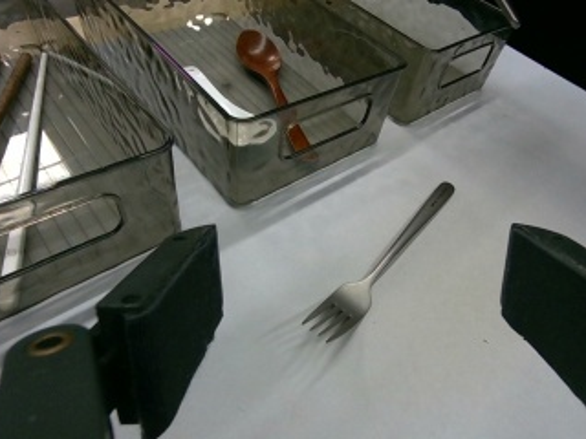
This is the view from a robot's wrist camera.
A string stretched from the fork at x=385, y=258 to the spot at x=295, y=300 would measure 71 millimetres.
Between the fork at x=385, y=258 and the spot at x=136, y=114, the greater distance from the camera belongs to the fork at x=385, y=258.
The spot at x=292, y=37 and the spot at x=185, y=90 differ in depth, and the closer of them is the spot at x=185, y=90.
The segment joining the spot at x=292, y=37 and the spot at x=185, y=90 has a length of 178 millimetres.
